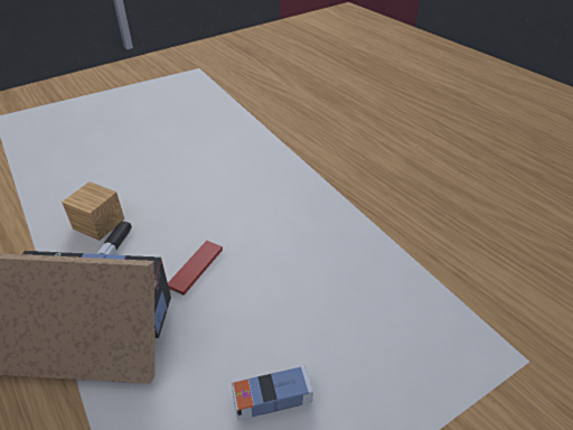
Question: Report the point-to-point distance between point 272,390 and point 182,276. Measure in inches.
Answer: 6.2 inches.

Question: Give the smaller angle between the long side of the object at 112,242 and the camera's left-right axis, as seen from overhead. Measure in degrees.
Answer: 77°.

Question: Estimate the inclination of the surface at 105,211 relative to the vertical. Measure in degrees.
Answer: 0°.

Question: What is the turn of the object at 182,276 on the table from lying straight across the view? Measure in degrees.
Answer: 63°.

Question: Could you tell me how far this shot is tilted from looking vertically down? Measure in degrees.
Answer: 48°.

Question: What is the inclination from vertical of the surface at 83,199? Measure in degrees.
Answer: 90°.

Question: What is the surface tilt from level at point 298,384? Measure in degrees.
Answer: 0°.

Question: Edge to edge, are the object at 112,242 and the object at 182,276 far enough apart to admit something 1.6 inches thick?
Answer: Yes.

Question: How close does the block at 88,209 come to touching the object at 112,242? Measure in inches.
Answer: 0.3 inches.

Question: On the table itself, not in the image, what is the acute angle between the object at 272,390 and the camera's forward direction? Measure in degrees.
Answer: 75°.

